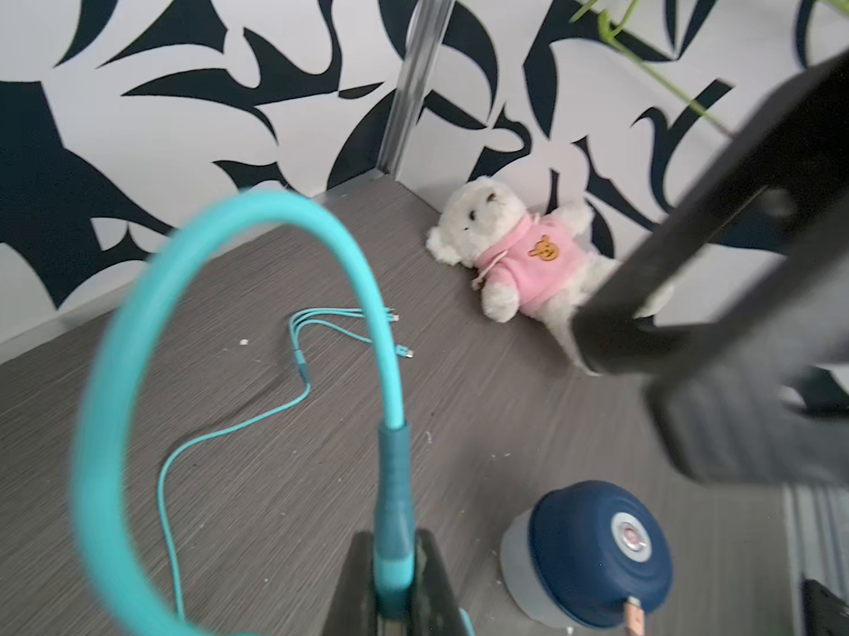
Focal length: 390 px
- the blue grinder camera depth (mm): 260
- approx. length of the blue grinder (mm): 126
